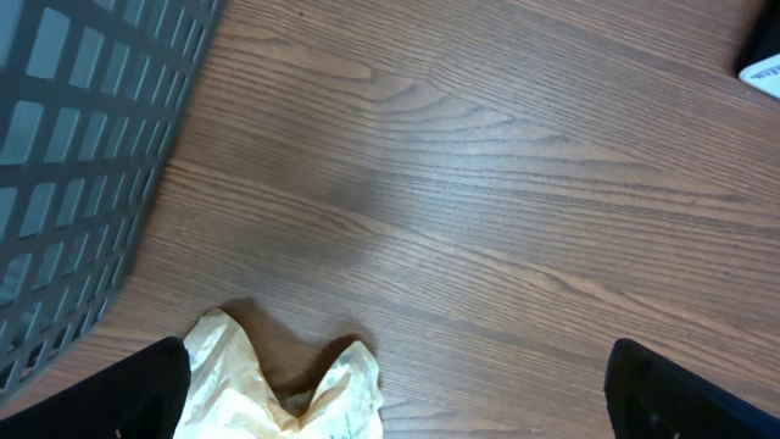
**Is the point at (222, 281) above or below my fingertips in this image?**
above

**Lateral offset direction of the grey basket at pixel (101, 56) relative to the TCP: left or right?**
left

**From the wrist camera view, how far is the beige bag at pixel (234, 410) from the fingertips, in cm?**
28 cm

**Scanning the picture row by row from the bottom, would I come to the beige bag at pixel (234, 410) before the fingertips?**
yes

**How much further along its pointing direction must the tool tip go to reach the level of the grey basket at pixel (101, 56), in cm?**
13 cm

